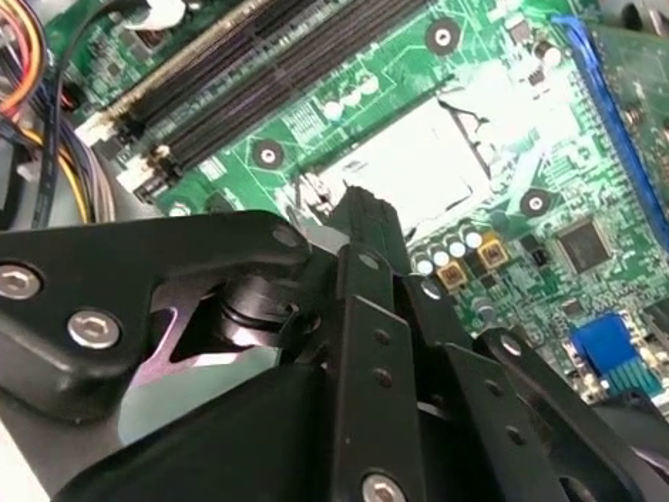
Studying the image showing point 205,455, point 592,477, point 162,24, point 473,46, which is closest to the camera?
point 205,455

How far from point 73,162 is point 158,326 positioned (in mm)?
140

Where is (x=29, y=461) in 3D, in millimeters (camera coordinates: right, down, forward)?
(-36, 25, 65)

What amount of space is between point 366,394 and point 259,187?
0.15m

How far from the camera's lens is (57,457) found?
0.07 m

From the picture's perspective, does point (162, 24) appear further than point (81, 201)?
No

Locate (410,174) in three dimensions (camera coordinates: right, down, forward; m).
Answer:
(0.029, -0.029, 0.214)

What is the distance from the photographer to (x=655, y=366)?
24.0 centimetres

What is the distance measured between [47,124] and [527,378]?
17.5cm

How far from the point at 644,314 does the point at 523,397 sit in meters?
0.17

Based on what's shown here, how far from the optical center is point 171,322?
3.86 inches

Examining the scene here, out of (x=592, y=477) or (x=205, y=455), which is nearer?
(x=205, y=455)

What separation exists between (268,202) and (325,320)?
128 mm

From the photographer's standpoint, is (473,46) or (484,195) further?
(484,195)

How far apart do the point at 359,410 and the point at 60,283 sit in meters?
0.04

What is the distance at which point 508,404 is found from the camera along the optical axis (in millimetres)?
92

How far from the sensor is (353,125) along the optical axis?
211 mm

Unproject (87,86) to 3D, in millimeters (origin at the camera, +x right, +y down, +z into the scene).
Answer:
(-90, -60, 202)

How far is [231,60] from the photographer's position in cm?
19.3

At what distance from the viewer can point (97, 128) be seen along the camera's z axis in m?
0.19

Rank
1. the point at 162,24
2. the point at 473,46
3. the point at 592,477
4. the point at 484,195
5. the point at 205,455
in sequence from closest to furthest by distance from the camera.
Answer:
the point at 205,455
the point at 592,477
the point at 162,24
the point at 473,46
the point at 484,195

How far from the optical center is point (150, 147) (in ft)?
0.67

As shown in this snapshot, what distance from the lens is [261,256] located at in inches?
4.14
